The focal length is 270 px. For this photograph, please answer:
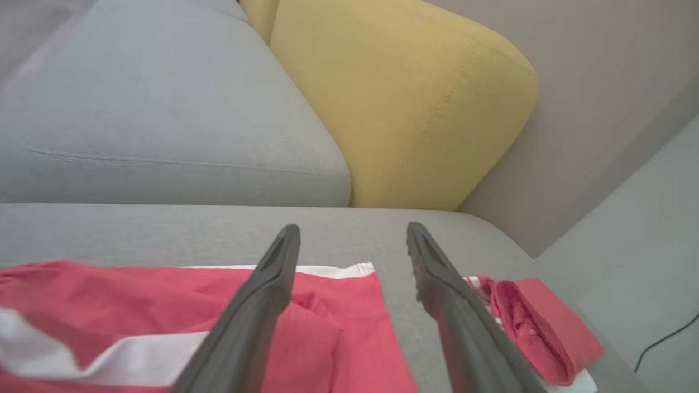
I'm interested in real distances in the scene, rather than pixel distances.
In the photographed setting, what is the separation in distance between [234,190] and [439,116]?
1.277 feet

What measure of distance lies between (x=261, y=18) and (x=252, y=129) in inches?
47.19

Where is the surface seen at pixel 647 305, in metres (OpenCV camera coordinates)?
(0.725, 0.264, 0.604)

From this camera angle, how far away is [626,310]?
646 mm

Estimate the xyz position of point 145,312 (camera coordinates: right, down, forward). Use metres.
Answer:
(-0.135, 0.077, 0.174)

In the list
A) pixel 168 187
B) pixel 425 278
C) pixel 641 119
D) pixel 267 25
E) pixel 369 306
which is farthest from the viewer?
pixel 267 25

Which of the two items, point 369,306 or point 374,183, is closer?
point 369,306

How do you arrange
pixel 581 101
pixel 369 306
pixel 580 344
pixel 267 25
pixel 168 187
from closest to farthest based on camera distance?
pixel 369 306 < pixel 580 344 < pixel 168 187 < pixel 581 101 < pixel 267 25

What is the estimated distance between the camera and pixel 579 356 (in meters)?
0.302

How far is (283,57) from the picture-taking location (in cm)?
111.5

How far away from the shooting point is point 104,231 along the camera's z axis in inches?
9.64

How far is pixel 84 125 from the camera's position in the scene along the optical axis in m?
0.364

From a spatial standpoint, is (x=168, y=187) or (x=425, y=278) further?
(x=168, y=187)

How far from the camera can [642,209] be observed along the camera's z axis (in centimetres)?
63.7

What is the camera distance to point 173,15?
856 millimetres

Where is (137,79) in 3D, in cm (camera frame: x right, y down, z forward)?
(-37.3, -20.6, 47.6)

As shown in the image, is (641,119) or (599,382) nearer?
(599,382)

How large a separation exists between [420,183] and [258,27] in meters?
1.342

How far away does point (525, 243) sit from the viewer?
65.1 centimetres

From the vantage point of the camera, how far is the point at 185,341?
145 millimetres

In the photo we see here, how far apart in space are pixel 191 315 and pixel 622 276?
0.973 metres

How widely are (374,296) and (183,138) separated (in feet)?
1.233

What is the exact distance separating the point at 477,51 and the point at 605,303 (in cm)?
75.7
